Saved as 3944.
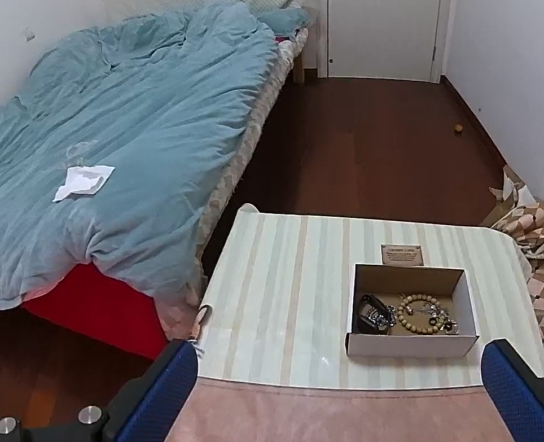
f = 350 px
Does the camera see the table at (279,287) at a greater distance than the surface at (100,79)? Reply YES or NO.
NO.
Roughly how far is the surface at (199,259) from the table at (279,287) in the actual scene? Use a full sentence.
The actual distance between the surface at (199,259) and the table at (279,287) is close to 22.1cm.
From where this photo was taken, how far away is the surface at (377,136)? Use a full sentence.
In camera coordinates, the surface at (377,136) has a depth of 176.2cm.
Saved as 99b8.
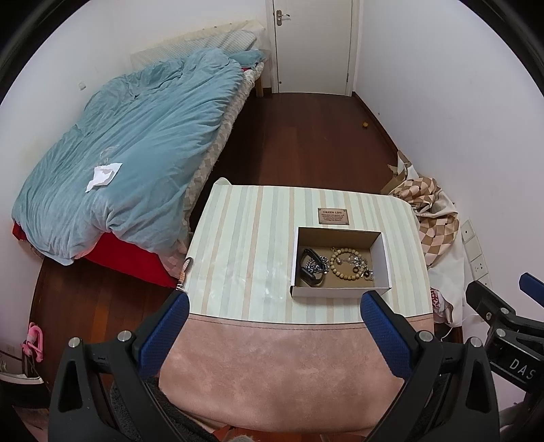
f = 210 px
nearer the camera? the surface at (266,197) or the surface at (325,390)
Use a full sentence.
Looking at the surface at (266,197) and the surface at (325,390), the camera sits closer to the surface at (325,390).
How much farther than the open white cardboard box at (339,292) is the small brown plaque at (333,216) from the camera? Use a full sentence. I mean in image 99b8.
Seen from the camera, the small brown plaque at (333,216) lies further off than the open white cardboard box at (339,292) by about 15.2cm.
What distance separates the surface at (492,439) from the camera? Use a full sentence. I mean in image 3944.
The estimated depth of the surface at (492,439) from the camera is 32.8cm.
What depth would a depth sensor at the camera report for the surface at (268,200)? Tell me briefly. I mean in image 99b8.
The camera is separated from the surface at (268,200) by 53.4cm.
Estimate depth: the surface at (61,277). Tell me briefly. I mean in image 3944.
Measured from the camera, the surface at (61,277) is 57.9cm away.
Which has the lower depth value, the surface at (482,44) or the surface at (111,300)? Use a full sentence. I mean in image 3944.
Checking the surface at (482,44) against the surface at (111,300), the one with less depth is the surface at (111,300).
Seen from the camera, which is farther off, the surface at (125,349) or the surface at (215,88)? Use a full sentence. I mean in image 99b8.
Of the surface at (125,349) and the surface at (215,88), the one sitting further away is the surface at (215,88).
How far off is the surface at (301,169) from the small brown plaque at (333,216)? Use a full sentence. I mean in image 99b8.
The distance from the small brown plaque at (333,216) to the surface at (301,169) is 83.9cm.
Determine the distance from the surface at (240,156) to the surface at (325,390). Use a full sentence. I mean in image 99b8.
The 3D distance between the surface at (240,156) and the surface at (325,390) comes to 136.9cm.
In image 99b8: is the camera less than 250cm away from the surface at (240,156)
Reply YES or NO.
YES.
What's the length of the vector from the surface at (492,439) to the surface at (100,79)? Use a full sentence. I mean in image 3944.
Measured point to point, the surface at (492,439) and the surface at (100,79) are 188.1cm apart.
